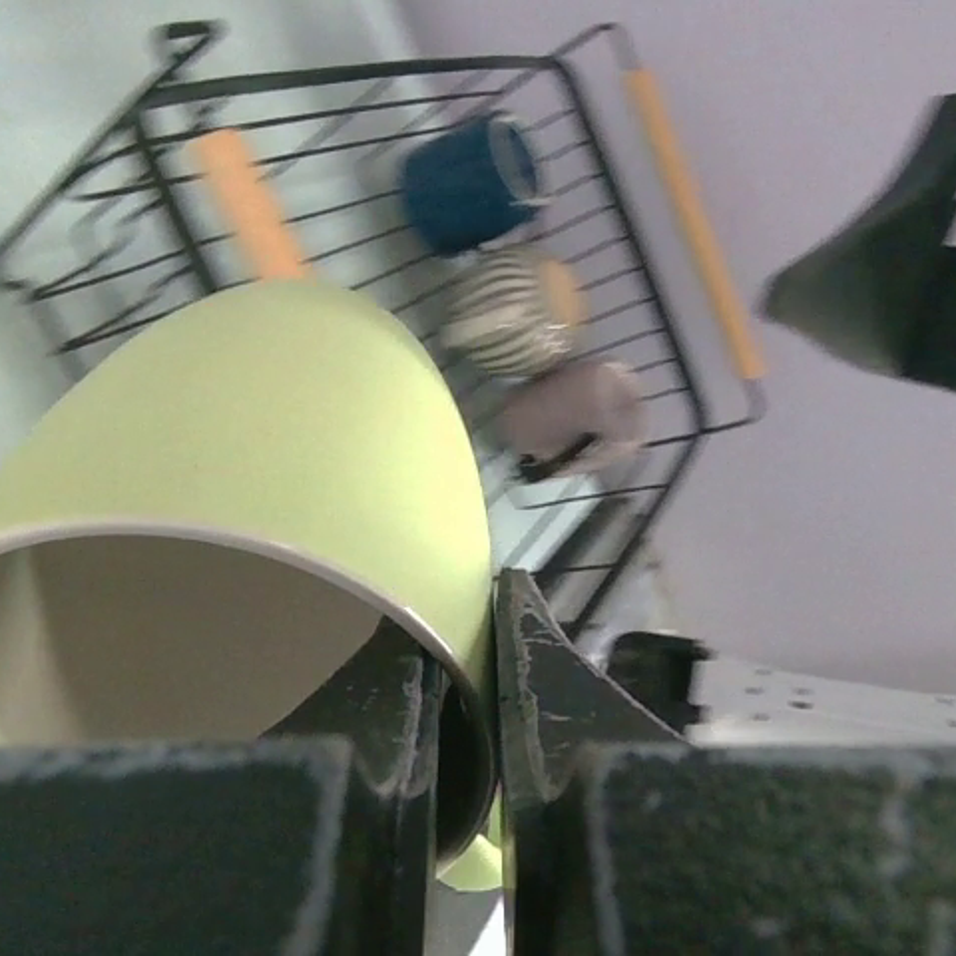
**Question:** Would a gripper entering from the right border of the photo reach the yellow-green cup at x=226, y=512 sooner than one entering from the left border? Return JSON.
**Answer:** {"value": "no"}

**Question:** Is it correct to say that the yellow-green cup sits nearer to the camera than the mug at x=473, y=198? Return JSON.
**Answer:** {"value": "yes"}

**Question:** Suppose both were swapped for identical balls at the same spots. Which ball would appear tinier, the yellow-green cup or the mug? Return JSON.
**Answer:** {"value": "the mug"}

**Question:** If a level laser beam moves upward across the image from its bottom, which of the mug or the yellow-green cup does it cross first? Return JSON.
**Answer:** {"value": "the yellow-green cup"}

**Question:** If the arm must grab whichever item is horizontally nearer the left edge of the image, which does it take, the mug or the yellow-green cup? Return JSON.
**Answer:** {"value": "the yellow-green cup"}

